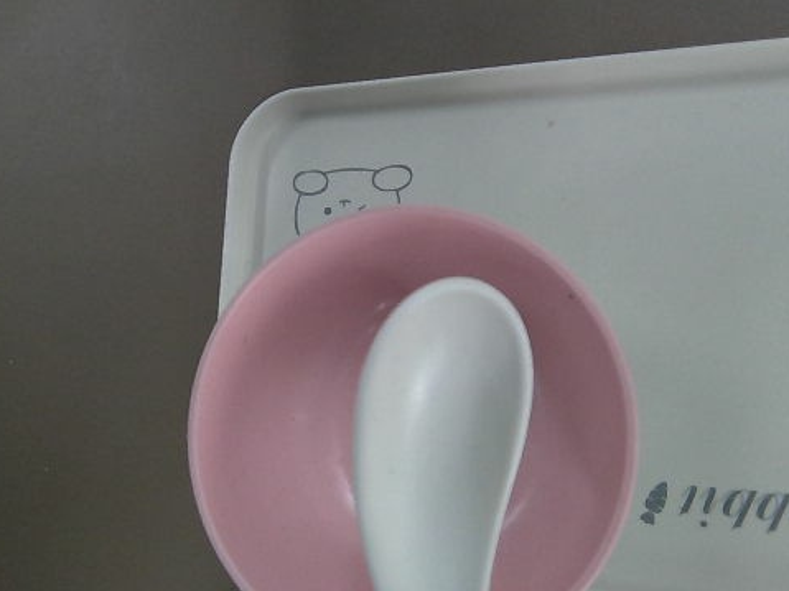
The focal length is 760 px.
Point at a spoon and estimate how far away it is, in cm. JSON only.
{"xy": [445, 382], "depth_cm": 21.0}
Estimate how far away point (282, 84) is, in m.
0.375
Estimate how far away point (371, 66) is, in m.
0.358
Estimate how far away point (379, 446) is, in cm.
19.8
